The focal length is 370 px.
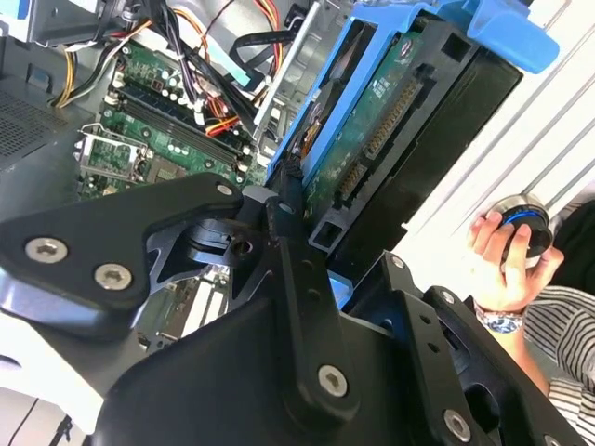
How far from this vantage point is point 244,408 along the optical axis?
0.059 m

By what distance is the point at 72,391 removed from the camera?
60mm

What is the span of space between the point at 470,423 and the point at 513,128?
42.8 centimetres

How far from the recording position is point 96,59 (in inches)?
14.69

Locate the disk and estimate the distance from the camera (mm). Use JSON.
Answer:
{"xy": [372, 159], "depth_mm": 110}

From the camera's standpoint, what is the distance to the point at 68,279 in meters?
0.061

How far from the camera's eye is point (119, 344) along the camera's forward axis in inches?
2.57

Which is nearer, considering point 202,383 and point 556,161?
point 202,383

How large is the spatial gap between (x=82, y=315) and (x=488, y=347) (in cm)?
9.7

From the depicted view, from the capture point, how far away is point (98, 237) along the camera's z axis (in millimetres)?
71

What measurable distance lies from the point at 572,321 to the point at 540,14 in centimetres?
58.9

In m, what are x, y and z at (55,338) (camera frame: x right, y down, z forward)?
(-0.040, 0.019, 0.060)

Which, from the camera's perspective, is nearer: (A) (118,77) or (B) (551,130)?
(A) (118,77)

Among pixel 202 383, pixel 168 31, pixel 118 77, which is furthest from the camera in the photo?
pixel 118 77

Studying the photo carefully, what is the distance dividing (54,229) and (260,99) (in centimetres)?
29.0

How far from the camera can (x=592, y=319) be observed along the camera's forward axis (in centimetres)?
67.1

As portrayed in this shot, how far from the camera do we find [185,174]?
16.90 inches

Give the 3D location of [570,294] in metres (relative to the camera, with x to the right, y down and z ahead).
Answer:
(0.535, 0.142, 0.709)
